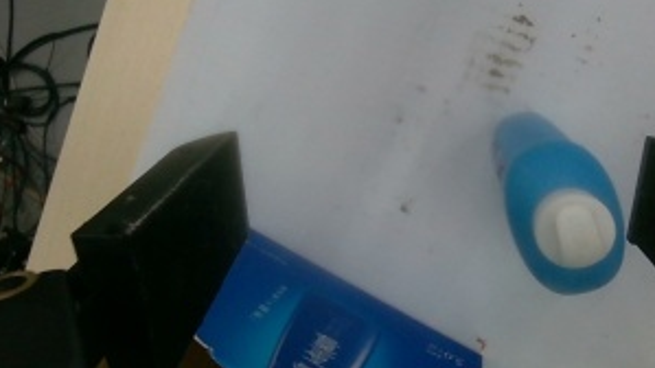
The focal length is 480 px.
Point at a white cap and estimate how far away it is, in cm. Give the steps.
Pixel: (575, 224)
Edges: (535, 228), (614, 228)
Apparent size = 614 - 535 = 79 px
Real size ≈ 3.2 cm
Depth = focal length × real size / apparent size = 480 × 3.2 / 79 = 19.4 cm
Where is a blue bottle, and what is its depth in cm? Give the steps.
Pixel: (559, 191)
Edges: (509, 215), (612, 185)
Apparent size = √((612 - 509)² + (215 - 185)²) = 107 px
Real size ≈ 4.8 cm
Depth = focal length × real size / apparent size = 480 × 4.8 / 107 = 21.5 cm
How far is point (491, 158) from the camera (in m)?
0.388
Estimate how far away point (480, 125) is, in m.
0.385
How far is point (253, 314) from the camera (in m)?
0.321
